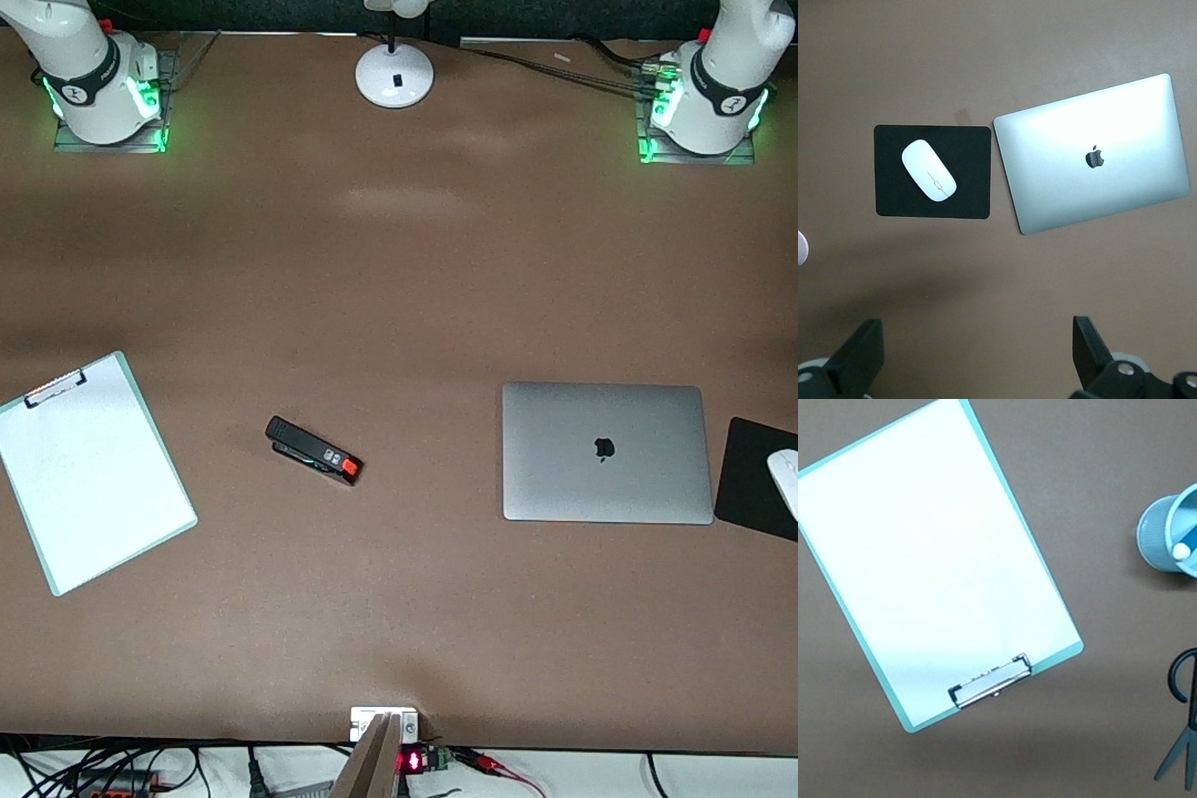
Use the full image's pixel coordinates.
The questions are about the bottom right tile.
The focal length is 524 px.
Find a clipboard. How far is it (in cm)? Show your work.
Pixel: (933, 558)
Edge pixels: (841, 610), (1023, 518)
Size in the image = sqrt((1023 - 841)^2 + (610 - 518)^2) = 204 px
Real size: about 22.2 cm
Depth = focal length * real size / size in the image = 524 * 22.2 / 204 = 57.0 cm
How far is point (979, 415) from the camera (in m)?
0.55
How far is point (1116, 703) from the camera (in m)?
0.58
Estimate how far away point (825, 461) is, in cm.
55.5
